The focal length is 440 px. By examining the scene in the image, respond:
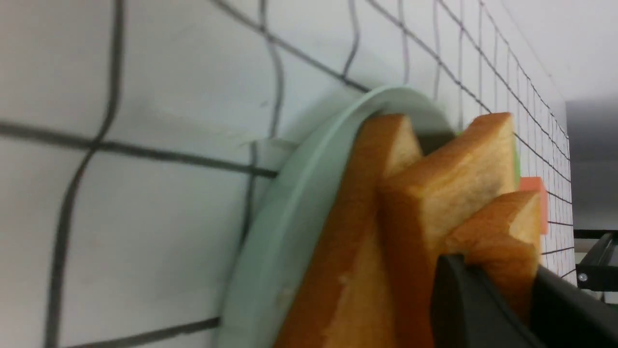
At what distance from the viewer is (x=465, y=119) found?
29.5cm

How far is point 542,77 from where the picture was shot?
1.952 feet

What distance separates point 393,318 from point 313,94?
0.079 m

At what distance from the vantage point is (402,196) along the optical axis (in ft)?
0.449

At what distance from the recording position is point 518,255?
0.104 m

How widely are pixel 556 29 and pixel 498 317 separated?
0.467 meters

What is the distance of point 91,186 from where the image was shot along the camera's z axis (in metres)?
0.085

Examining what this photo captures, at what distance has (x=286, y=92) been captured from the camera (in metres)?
0.134

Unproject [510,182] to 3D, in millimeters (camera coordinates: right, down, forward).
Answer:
(91, 1, 202)

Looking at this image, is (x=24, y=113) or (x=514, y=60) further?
(x=514, y=60)

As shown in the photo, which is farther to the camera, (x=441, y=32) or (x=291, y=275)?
(x=441, y=32)

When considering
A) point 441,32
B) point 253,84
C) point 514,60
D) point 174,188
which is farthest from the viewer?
point 514,60

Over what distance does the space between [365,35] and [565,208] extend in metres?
0.719

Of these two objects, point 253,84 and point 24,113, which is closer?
point 24,113

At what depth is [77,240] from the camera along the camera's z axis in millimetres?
83

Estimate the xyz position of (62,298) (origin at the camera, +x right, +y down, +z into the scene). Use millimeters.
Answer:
(-46, 22, 81)

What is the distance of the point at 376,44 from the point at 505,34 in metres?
0.288

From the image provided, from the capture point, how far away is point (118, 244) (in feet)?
0.293

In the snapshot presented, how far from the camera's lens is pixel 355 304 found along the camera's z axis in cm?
12.8

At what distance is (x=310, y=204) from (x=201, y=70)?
0.168 feet

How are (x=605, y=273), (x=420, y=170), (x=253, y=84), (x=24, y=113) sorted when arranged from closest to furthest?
(x=24, y=113)
(x=253, y=84)
(x=420, y=170)
(x=605, y=273)

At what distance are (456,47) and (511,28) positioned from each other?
0.195m

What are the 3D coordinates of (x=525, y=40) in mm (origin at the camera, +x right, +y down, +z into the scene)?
(238, -155, 487)
